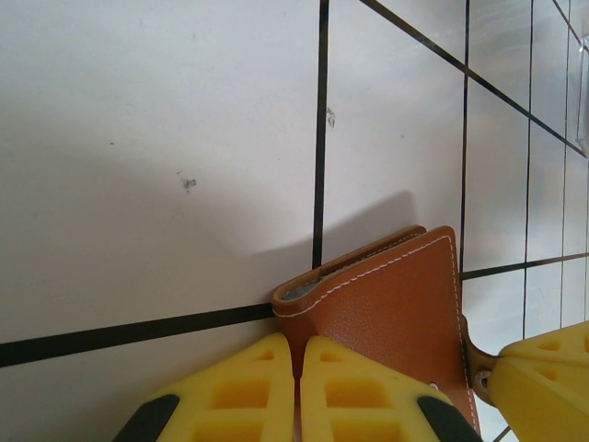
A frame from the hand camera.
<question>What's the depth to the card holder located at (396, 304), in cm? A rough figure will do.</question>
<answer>The card holder located at (396, 304) sits about 11 cm away.</answer>
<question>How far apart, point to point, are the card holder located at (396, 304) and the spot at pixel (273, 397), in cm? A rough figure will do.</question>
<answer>Estimated: 6 cm.</answer>
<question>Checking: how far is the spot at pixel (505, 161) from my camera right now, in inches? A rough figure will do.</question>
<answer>8 in.</answer>
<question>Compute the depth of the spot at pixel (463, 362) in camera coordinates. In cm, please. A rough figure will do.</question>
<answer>Around 13 cm.</answer>
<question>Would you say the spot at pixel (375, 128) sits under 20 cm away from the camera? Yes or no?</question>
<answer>yes</answer>
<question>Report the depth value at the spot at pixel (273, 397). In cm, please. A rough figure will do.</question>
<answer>Close to 6 cm.</answer>
